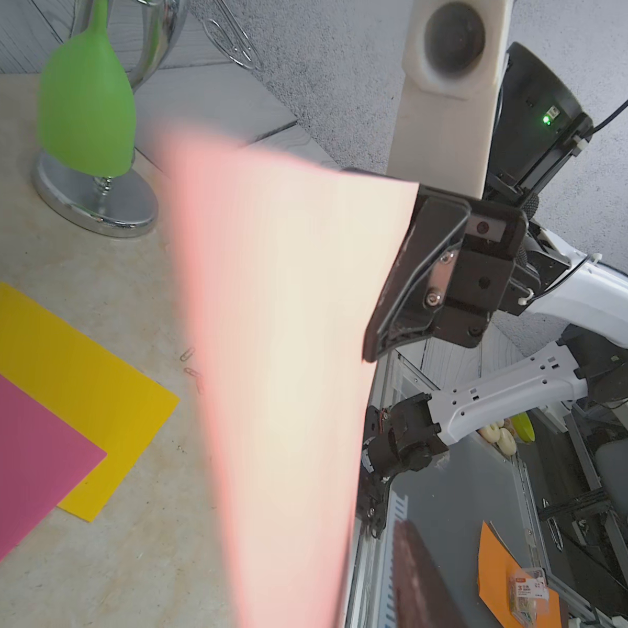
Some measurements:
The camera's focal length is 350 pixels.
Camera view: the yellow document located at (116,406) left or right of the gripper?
left
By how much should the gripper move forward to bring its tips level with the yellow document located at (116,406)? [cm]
23.6
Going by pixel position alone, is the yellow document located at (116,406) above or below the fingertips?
above
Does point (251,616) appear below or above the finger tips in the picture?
below
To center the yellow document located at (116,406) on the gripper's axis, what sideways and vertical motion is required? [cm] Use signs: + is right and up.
-24.8, -14.5
